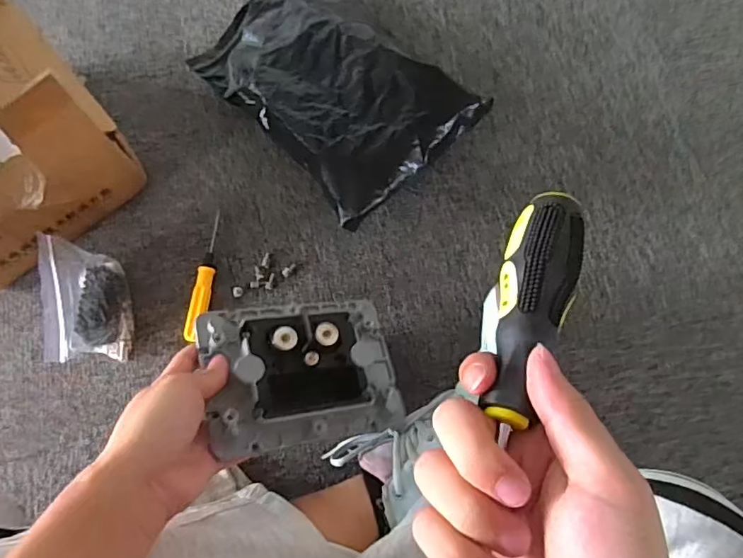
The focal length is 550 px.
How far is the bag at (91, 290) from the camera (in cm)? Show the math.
Opposite edges: (62, 237), (62, 363)
Real size across the view ≈ 10.9 cm
Apparent size = 363 - 237 = 126 px
Depth = focal length · real size / apparent size = 550 · 10.9 / 126 = 47.6 cm
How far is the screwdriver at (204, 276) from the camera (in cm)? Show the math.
Opposite edges: (220, 213), (190, 343)
Real size across the view ≈ 12.6 cm
Apparent size = √((220 - 190)² + (343 - 213)²) = 133 px
Depth = focal length · real size / apparent size = 550 · 12.6 / 133 = 52.1 cm
